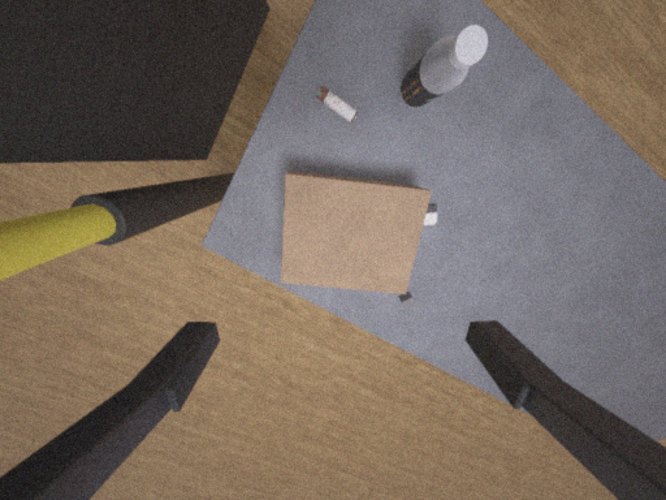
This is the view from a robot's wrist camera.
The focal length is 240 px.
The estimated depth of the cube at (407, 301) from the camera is 47.8 centimetres.
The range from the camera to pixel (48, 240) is 30.9 centimetres.
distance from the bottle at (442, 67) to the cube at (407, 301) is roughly 37.3 centimetres
